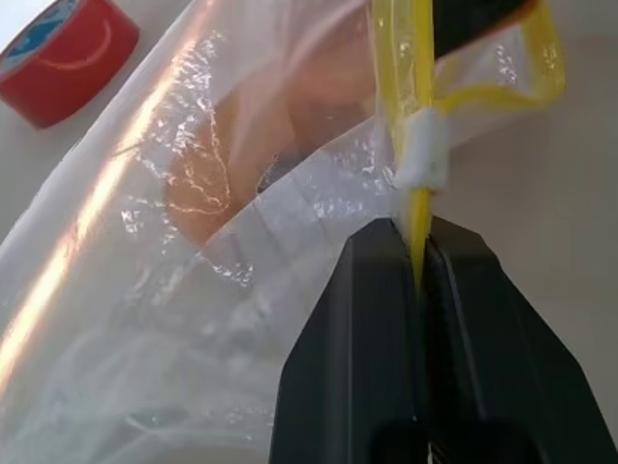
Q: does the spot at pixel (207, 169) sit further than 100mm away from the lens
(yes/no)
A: Yes
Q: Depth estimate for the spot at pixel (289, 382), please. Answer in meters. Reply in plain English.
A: In camera coordinates, the spot at pixel (289, 382) has a depth of 0.067m.
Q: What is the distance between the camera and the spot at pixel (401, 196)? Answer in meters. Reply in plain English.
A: The spot at pixel (401, 196) sits 0.087m from the camera.
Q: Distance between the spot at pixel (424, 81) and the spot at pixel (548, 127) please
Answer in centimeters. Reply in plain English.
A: distance from the spot at pixel (424, 81) to the spot at pixel (548, 127) is roughly 7.5cm
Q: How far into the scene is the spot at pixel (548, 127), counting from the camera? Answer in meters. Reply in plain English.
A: The spot at pixel (548, 127) is at a depth of 0.158m.
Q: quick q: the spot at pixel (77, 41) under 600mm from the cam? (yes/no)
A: Yes
